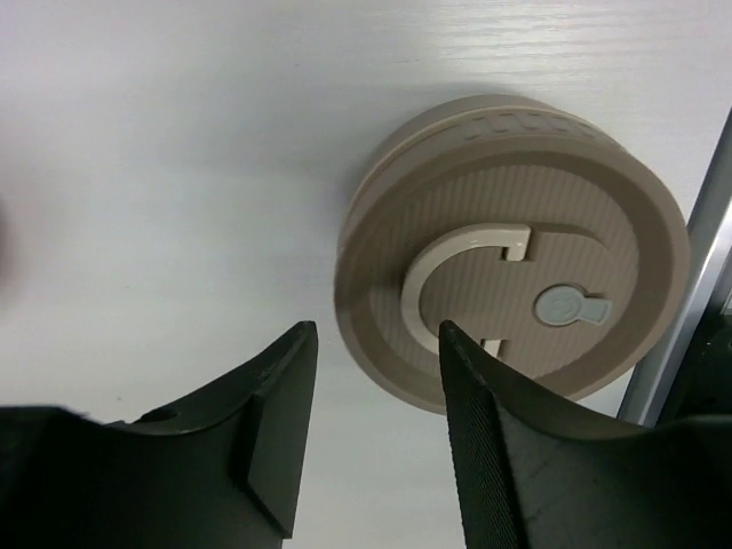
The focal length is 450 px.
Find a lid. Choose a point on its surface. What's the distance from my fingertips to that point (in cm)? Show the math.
Where the fingertips would meet: pixel (374, 332), depth ≈ 14.9 cm
Lid: pixel (501, 217), depth ≈ 13.6 cm
Ahead = object depth - fingertip depth = 13.6 - 14.9 = -1.3 cm
Right of the fingertips ≈ 3.9 cm
Down from the fingertips ≈ -3.7 cm
Total distance = √(ahead² + right² + down²) = √((-1.3)² + 3.9² + (-3.7)²) = 5.5 cm
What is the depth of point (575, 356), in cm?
16.5
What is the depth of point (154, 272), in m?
0.224
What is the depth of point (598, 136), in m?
0.127
